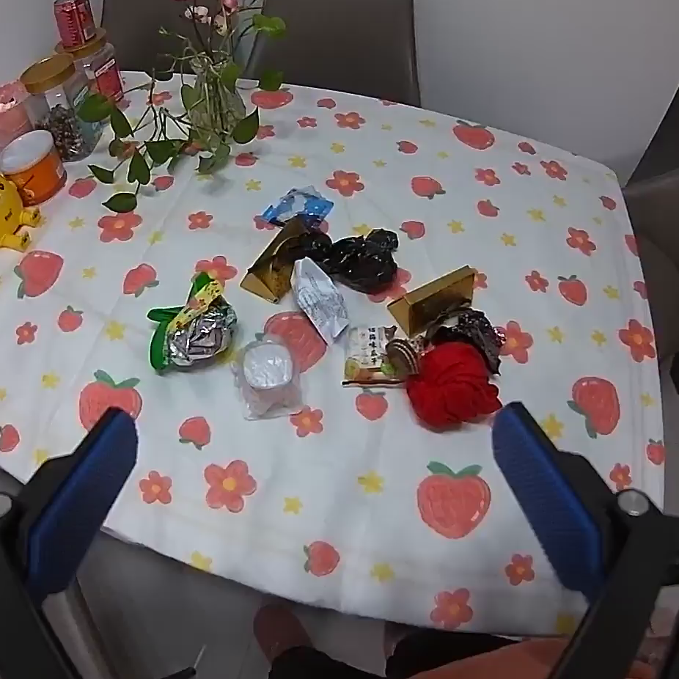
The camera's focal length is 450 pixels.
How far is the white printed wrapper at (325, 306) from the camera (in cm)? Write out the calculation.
Physical size ≈ 9.3 cm
Edge pixels: (294, 265), (344, 330)
Size in the image = √((344 - 294)² + (330 - 265)²) = 82 px
Distance from the camera = focal length · physical size / size in the image = 450 · 9.3 / 82 = 51.0 cm
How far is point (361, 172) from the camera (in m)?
0.67
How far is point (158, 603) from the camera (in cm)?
93.5
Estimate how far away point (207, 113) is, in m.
0.66
